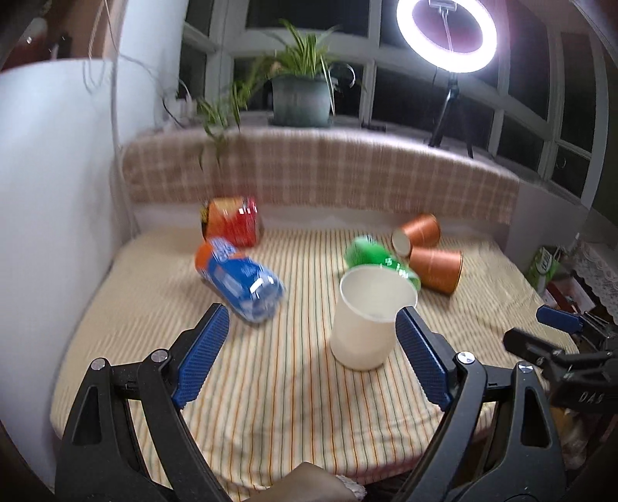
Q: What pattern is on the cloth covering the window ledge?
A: Plaid checks
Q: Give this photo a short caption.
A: Gripper over a table of drinks containers
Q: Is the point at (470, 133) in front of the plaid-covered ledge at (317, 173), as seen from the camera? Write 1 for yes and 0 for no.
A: 0
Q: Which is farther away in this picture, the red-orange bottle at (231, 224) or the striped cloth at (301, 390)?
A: That's the red-orange bottle.
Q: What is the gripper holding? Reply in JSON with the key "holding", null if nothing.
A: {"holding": null}
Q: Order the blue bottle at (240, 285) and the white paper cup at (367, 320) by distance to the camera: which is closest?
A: The white paper cup is the nearer one.
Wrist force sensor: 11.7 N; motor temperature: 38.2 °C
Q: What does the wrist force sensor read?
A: The wrist force sensor reads 11.7 N.
